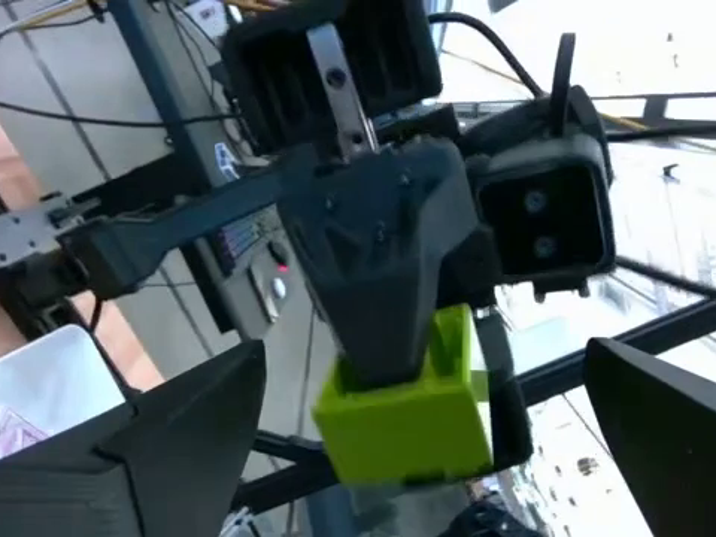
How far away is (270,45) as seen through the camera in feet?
0.50

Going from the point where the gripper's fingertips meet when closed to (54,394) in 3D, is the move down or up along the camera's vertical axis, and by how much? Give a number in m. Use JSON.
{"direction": "down", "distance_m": 0.110}

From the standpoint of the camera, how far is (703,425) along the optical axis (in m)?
0.07

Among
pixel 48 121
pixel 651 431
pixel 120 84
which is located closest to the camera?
pixel 651 431

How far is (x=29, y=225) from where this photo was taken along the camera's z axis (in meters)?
0.59

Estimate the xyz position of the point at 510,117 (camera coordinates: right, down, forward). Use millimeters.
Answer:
(77, -76, 237)

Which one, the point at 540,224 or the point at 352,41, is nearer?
the point at 352,41

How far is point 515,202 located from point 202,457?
0.475ft

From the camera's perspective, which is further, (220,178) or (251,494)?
(220,178)

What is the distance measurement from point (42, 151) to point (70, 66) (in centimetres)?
81.3

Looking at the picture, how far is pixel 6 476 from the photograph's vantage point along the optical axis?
0.04 m

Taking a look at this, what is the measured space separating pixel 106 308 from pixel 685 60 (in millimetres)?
3625

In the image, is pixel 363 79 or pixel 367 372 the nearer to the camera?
pixel 367 372

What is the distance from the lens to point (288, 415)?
382.4 centimetres

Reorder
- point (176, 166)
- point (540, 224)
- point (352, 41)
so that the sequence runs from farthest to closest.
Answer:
point (176, 166) → point (540, 224) → point (352, 41)

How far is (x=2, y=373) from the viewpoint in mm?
437

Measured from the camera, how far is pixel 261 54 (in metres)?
0.15

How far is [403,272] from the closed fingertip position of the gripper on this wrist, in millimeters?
21

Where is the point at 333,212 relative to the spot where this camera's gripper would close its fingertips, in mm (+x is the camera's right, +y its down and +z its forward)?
(-24, -37, 39)

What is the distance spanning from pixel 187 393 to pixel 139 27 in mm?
1061

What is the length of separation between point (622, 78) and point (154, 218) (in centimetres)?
374.2

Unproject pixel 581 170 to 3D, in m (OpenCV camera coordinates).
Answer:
(0.081, -0.035, 0.169)

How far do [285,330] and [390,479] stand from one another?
455.2cm

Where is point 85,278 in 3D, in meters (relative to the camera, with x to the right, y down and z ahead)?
(-0.294, 0.011, 0.539)

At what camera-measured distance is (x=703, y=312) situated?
616mm

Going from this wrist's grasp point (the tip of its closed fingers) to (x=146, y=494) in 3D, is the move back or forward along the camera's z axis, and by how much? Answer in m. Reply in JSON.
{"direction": "back", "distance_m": 0.045}

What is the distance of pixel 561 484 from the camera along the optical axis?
10.781 feet
